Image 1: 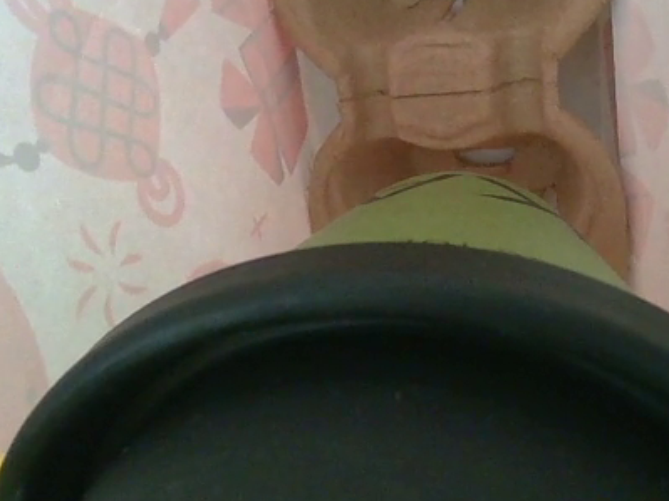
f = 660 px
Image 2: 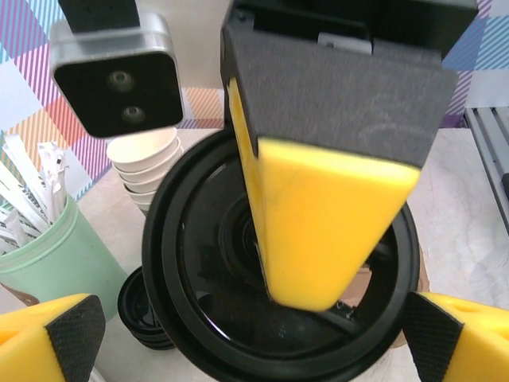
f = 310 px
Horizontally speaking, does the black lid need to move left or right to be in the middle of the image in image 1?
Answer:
Left.
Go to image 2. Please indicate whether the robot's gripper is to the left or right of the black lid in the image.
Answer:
Right.
